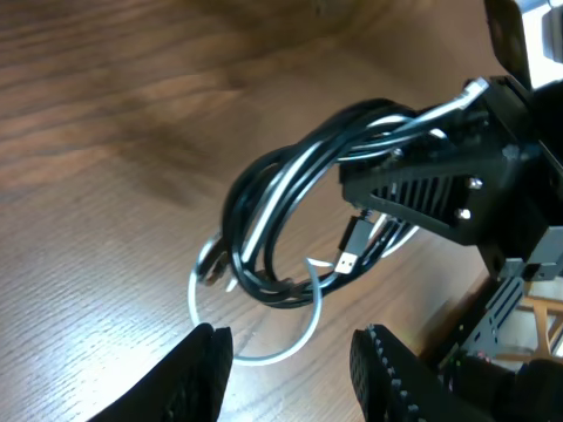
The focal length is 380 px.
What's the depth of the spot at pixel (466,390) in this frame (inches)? around 16.8 inches
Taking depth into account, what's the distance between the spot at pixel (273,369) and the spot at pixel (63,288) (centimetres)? around 19.4 centimetres
